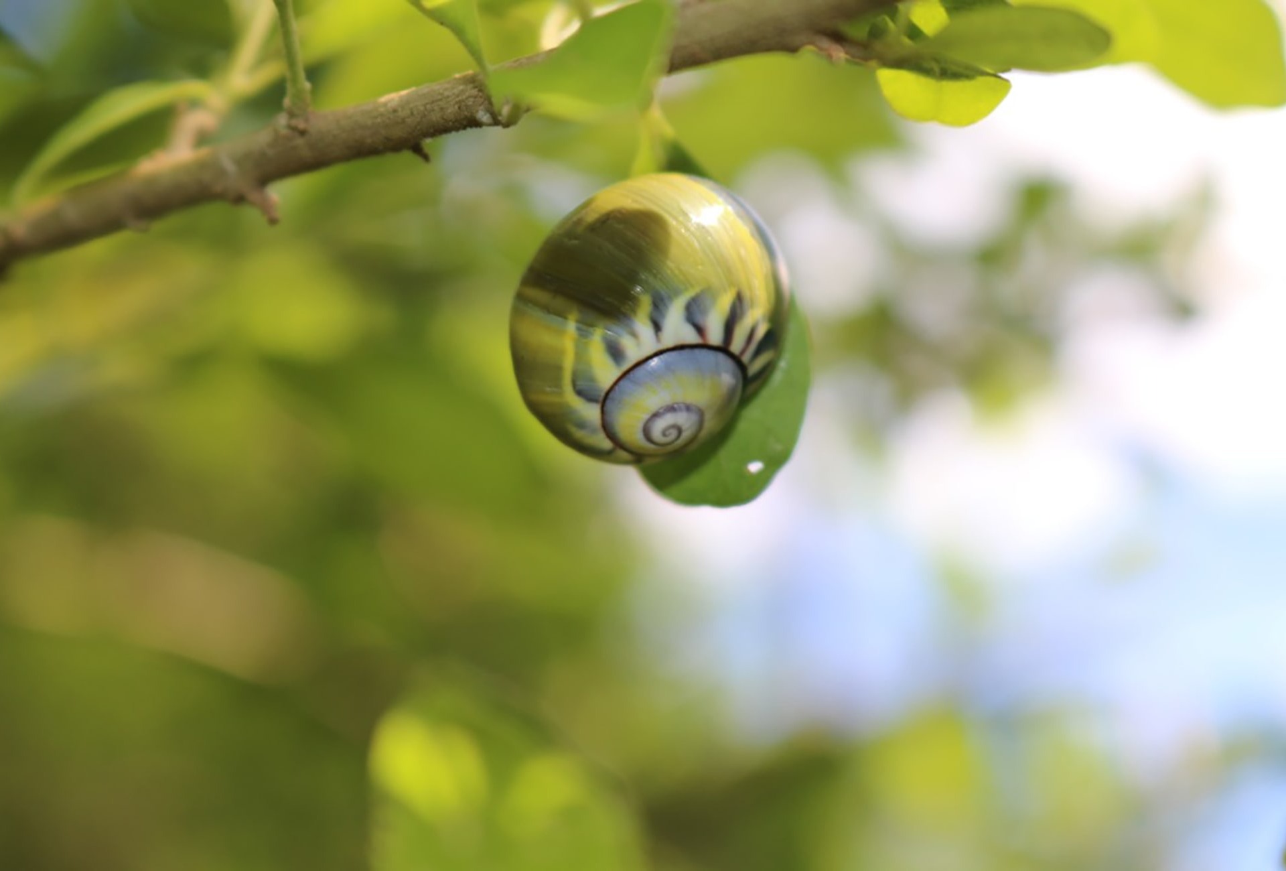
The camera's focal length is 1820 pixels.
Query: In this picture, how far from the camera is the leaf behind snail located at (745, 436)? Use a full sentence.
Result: The distance from the camera to the leaf behind snail located at (745, 436) is 13.6 centimetres.
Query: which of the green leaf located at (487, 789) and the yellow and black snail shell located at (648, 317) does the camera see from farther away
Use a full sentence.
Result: Of the green leaf located at (487, 789) and the yellow and black snail shell located at (648, 317), the one with the larger depth is the green leaf.
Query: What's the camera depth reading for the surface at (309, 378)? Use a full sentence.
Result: The depth of the surface at (309, 378) is 19.4 centimetres.
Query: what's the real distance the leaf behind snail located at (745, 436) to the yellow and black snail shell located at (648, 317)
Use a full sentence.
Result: Taking depth into account, the leaf behind snail located at (745, 436) and the yellow and black snail shell located at (648, 317) are 1.3 centimetres apart.
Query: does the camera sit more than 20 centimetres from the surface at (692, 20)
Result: No.
